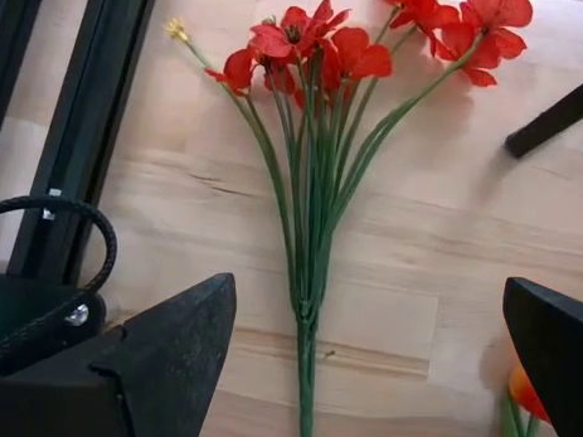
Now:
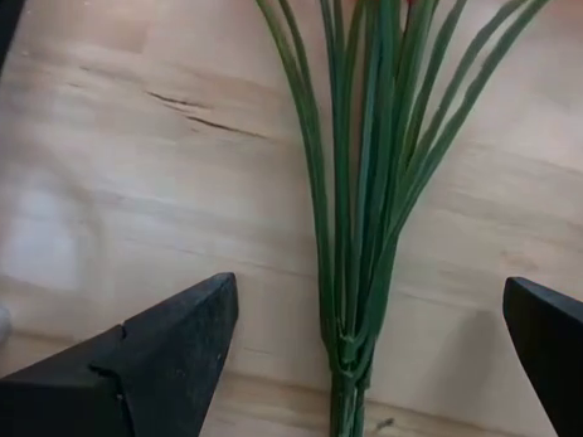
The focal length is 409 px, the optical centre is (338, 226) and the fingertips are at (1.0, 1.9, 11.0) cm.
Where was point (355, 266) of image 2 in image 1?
[309, 265]
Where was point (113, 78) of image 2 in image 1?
[169, 167]
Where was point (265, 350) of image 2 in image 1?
[259, 314]
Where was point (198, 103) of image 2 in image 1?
[217, 179]
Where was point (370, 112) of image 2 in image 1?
[309, 176]
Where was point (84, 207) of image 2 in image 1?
[155, 239]
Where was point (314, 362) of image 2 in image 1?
[287, 318]
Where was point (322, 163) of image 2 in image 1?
[288, 209]
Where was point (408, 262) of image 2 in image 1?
[342, 263]
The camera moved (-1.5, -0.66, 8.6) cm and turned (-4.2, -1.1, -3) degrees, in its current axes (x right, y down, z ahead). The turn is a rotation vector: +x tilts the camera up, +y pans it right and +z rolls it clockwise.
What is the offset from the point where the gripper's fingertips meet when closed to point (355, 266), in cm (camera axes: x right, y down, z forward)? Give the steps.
Same point in image 1: (309, 265)
Lens distortion: small
Without the rotation = (309, 265) rotated by (4.2, 1.1, 3) degrees = (316, 234)
Disparity in x = 316 - 355 = -39 px
Pixels from centre = 316 - 338 = -22 px
Depth = (focal length * move right - pixels from centre * move ahead) / disparity = (409 * (-1.5) - (-22) * 8.6) / (-39) = (-613.5 - (-189.2)) / (-39) = -424.3 / (-39) = 10.9 cm
Right of the camera = (x - centre x) * depth / focal length = (355 - 338) * 10.9 / 409 = 0.5 cm
Down from the camera = (y - centre y) * depth / focal length = (266 - 226) * 10.9 / 409 = 1.1 cm
Offset = (right, down, depth) - fingertips = (0.5, 1.1, 10.9) - (1.0, 1.9, 11.0) = (-0.5, -0.8, -0.1) cm
Is that point where the fingertips would close? yes
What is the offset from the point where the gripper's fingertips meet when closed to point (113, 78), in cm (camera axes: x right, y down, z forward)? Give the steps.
Same point in image 1: (169, 167)
Lens distortion: small
Without the rotation = (169, 167) rotated by (4.2, 1.1, 3) degrees = (180, 128)
Disparity in x = 180 - 113 = 67 px
Pixels from centre = 180 - 338 = -158 px
Depth = (focal length * move right - pixels from centre * move ahead) / disparity = (409 * (-1.5) - (-158) * 8.6) / 67 = (-613.5 - (-1358.8)) / 67 = 745.3 / 67 = 11.1 cm
Right of the camera = (x - centre x) * depth / focal length = (113 - 338) * 11.1 / 409 = -6.1 cm
Down from the camera = (y - centre y) * depth / focal length = (78 - 226) * 11.1 / 409 = -4.0 cm
Offset = (right, down, depth) - fingertips = (-6.1, -4.0, 11.1) - (1.0, 1.9, 11.0) = (-7.1, -5.9, 0.1) cm
Is that point where the fingertips would close? no
